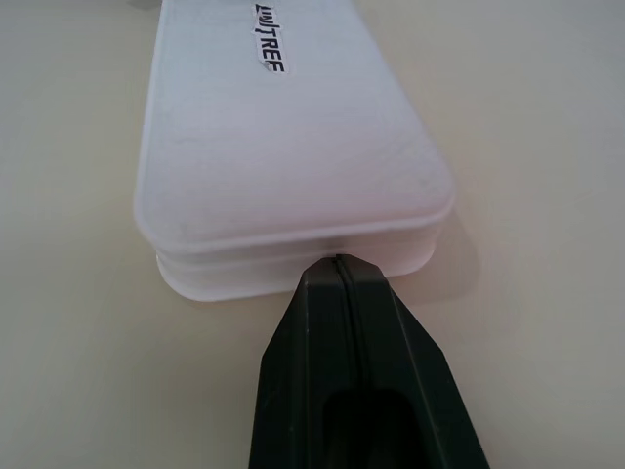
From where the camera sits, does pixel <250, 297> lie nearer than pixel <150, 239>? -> no
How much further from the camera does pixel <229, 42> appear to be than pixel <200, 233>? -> about 0.045 m
